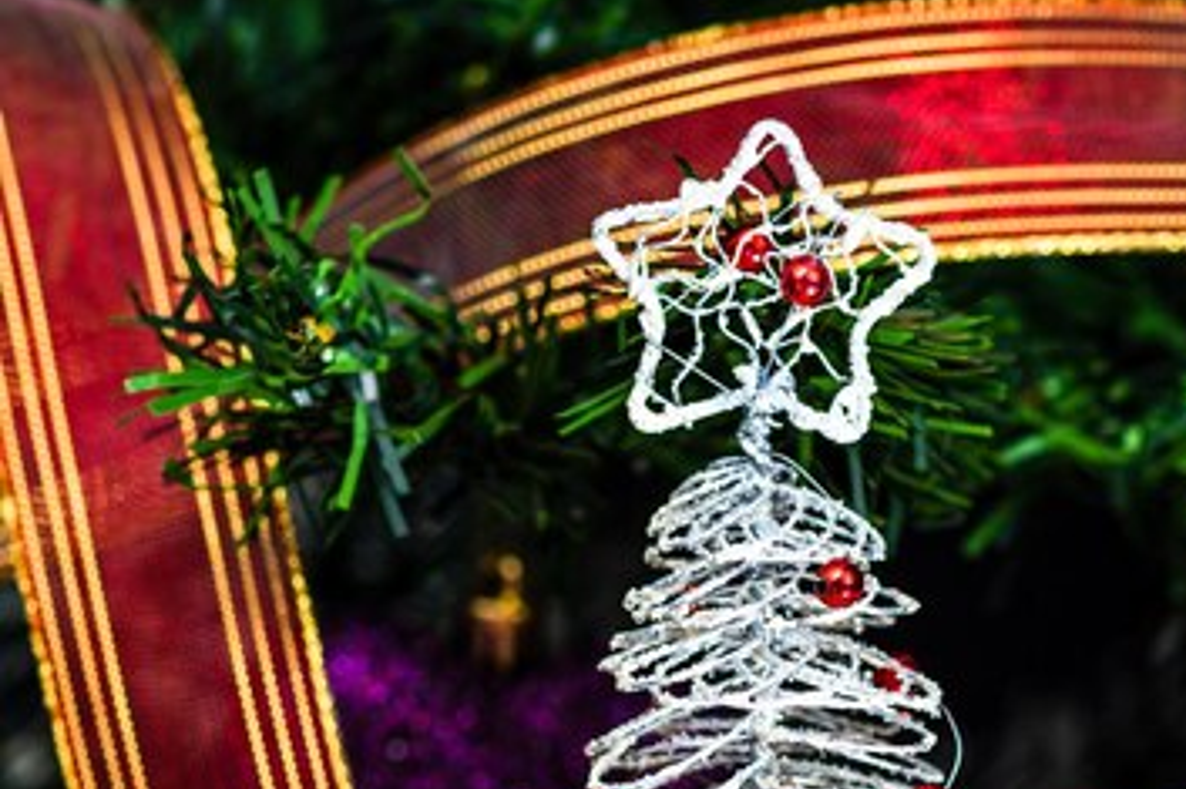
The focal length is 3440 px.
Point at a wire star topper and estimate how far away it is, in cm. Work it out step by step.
Location: (760, 293)
Endpoints: (633, 297), (928, 276)
Apparent size = √((928 - 633)² + (297 - 276)²) = 296 px
True size ≈ 4.1 cm
Distance from the camera = focal length · true size / apparent size = 3440 · 4.1 / 296 = 47.6 cm
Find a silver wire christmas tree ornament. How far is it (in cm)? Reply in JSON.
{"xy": [767, 747], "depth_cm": 47.3}
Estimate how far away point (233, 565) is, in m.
0.510
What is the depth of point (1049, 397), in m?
0.545
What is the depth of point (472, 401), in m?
0.502
